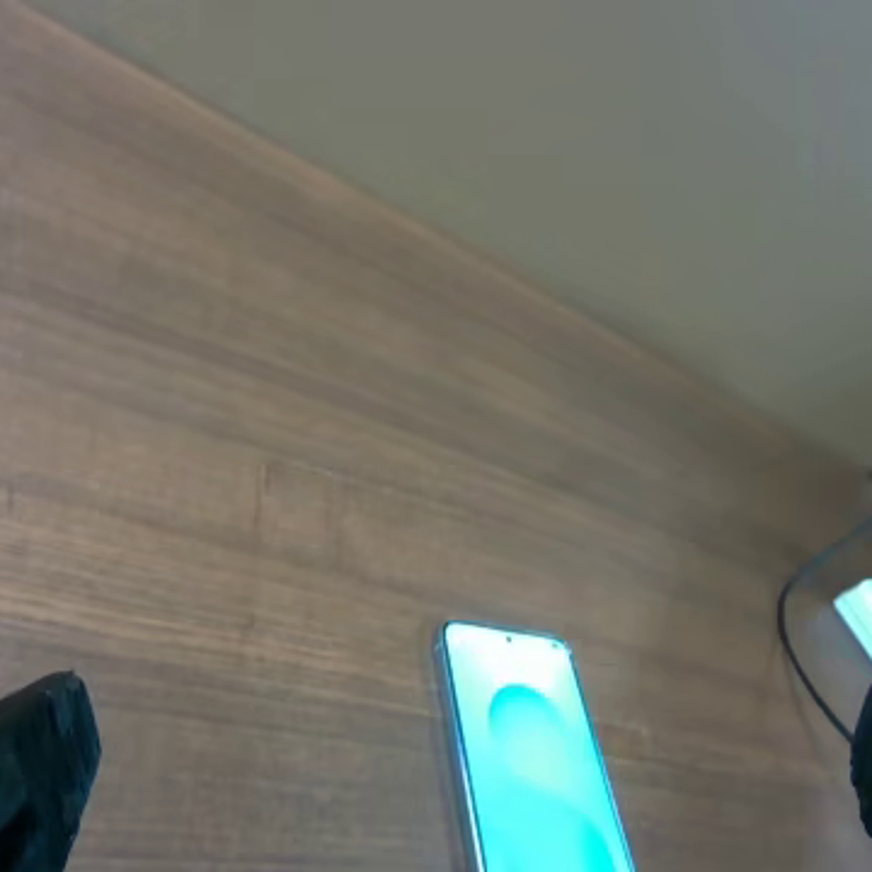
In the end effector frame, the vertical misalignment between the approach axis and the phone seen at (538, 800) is 177 millimeters down.
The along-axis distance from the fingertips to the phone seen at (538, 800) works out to 131 millimeters.
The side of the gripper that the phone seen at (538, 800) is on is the right.
